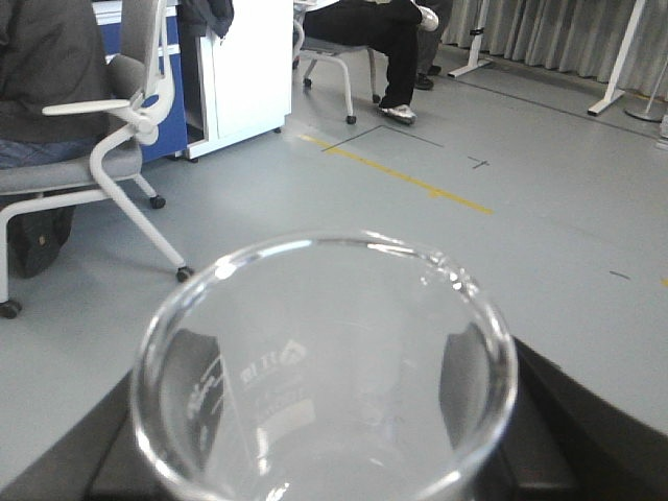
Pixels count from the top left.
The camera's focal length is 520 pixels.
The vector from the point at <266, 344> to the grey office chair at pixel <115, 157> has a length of 1.54 metres.
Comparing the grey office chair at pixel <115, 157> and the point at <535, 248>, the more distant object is the point at <535, 248>.
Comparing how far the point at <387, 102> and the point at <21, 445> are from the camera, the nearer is the point at <21, 445>.
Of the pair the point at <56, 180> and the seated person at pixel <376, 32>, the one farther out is the seated person at pixel <376, 32>.
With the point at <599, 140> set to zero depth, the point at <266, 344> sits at -2.96 metres.
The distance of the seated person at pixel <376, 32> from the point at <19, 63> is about 1.87 metres.
